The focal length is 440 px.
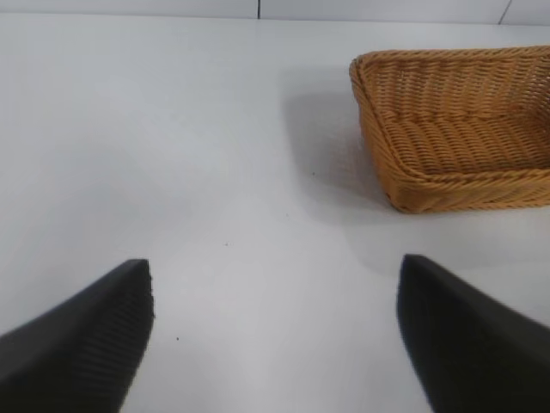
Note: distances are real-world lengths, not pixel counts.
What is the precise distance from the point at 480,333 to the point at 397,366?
0.31 meters

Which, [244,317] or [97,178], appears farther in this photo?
[97,178]

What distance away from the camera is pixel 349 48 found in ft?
2.05

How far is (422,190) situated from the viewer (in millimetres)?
384

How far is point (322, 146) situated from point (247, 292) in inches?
7.72

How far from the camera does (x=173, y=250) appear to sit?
409 millimetres

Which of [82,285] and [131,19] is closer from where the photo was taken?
[82,285]

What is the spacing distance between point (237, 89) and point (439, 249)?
0.998 feet

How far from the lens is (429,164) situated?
48.4 cm

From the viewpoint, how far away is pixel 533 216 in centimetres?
46.1

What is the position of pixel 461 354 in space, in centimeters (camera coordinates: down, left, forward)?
(3.2, -3.6, 8.9)

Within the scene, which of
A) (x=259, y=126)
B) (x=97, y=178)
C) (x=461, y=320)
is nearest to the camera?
(x=461, y=320)

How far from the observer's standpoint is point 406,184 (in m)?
0.39

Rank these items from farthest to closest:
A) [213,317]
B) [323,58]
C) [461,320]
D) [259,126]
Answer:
[323,58] → [259,126] → [213,317] → [461,320]

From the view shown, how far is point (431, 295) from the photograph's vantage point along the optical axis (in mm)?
102

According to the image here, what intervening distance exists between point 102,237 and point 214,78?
25.4 centimetres

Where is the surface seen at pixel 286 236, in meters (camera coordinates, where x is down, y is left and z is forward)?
(0.040, -0.008, 0.427)

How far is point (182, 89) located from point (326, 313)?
326 millimetres

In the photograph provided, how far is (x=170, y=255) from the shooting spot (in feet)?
1.33

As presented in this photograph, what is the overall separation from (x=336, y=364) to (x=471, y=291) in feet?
0.94

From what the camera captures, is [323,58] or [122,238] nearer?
[122,238]

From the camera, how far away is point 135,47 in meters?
0.59

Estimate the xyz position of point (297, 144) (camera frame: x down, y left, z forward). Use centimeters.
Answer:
(-5.6, -2.2, 50.2)
